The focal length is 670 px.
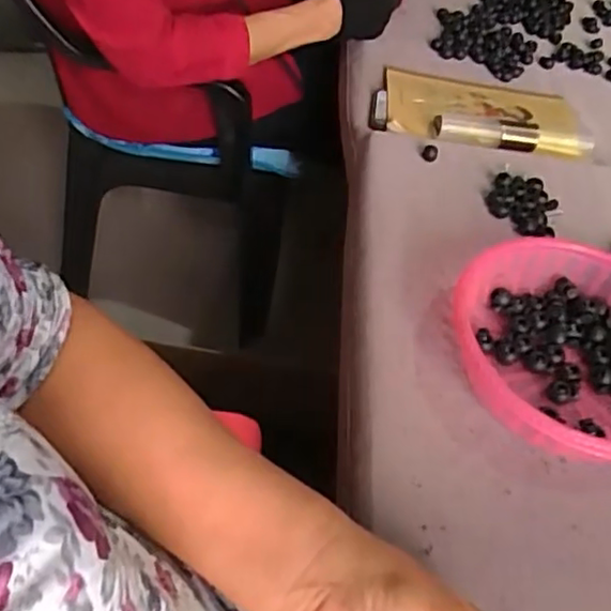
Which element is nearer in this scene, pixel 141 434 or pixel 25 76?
pixel 141 434

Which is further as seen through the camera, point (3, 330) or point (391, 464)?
point (391, 464)

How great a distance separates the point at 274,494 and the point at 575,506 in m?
0.202

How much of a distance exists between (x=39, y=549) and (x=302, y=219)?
98.5 cm

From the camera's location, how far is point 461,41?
31.74 inches

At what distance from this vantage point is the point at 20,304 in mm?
327

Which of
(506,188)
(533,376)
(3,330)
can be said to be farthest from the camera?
(506,188)

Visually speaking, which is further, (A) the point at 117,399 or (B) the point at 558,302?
(B) the point at 558,302

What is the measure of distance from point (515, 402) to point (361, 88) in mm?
458

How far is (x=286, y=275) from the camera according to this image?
1213 mm

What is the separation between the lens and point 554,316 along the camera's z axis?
1.628ft

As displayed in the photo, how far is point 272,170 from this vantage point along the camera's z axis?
2.987 feet

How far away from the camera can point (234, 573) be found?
33.0 cm

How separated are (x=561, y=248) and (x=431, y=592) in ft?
0.935

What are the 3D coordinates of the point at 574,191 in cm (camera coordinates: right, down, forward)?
(24.8, -10.7, 61.2)

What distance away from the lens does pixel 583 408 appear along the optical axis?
45.5 cm

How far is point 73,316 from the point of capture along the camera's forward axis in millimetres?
375

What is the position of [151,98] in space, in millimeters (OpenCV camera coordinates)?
(-186, -251, 790)

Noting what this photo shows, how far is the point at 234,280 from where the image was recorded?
4.133 feet

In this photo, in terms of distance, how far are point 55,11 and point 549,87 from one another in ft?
1.882

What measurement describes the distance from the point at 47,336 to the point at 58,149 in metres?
0.996

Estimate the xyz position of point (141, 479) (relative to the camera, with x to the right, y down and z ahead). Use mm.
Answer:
(-82, 86, 343)

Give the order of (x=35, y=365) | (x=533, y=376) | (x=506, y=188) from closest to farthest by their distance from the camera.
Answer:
(x=35, y=365) < (x=533, y=376) < (x=506, y=188)
